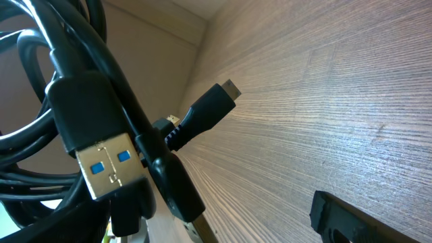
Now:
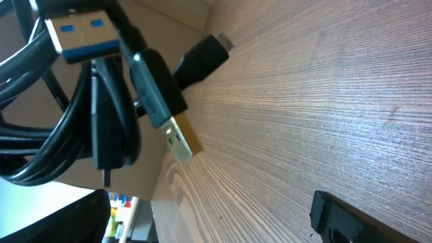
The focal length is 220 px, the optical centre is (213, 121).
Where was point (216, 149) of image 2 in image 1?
[211, 162]
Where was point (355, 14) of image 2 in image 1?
[343, 36]
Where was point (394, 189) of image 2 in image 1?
[383, 204]
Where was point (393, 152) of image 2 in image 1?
[381, 168]
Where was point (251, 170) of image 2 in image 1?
[246, 184]
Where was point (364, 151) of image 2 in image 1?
[355, 166]
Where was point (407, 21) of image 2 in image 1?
[389, 45]
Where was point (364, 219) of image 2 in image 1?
on the gripper
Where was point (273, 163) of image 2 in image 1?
[267, 177]
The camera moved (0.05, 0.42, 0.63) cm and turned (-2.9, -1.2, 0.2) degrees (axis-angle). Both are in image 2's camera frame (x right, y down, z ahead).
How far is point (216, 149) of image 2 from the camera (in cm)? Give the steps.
Match in image 1: (211, 162)
Lens distortion: small
With the camera's turn undone = (211, 162) rotated by (2.9, 1.2, -0.2) degrees = (216, 151)
Disparity in y = 151 − 149 = 2 px, too small to triangulate
Depth ≈ 43.1 cm
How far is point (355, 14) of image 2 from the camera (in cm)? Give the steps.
Match in image 1: (343, 36)
Lens distortion: small
With the camera's turn undone = (343, 36) rotated by (2.9, 1.2, -0.2) degrees = (352, 21)
Disparity in y = 21 − 14 = 7 px, too small to triangulate
Depth ≈ 22.1 cm
